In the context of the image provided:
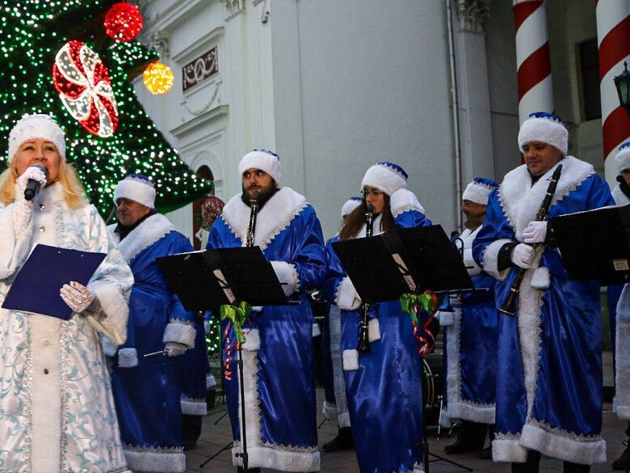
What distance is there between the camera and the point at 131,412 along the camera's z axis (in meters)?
6.00

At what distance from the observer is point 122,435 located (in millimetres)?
6008

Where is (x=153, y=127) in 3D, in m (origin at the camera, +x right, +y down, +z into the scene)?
(-2.36, -1.60, 12.09)

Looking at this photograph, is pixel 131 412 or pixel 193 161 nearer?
pixel 131 412

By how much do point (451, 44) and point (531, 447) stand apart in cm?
1891

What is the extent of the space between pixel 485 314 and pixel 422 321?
263 centimetres

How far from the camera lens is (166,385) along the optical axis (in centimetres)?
607

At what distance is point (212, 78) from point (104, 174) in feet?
36.9

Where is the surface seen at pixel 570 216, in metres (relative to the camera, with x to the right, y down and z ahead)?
(1.25, -0.10, 4.36)

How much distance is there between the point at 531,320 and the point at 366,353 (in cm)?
100

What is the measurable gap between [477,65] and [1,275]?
68.7 ft

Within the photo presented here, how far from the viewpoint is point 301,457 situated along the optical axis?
5.29 metres

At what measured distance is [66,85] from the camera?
1128cm

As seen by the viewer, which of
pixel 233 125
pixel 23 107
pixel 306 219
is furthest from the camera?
pixel 233 125

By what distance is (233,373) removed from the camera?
5.44m

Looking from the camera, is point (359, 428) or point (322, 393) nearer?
point (359, 428)

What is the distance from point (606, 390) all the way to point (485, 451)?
3405mm

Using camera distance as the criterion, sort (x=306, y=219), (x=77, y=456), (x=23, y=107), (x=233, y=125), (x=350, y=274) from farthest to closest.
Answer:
(x=233, y=125) → (x=23, y=107) → (x=306, y=219) → (x=350, y=274) → (x=77, y=456)

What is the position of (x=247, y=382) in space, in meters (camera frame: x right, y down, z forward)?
(-0.45, 0.97, 5.53)

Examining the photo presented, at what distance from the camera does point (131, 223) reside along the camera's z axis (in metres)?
6.42

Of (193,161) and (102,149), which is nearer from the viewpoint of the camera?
(102,149)

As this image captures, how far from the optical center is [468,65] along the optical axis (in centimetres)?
2298

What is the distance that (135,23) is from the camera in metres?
11.5
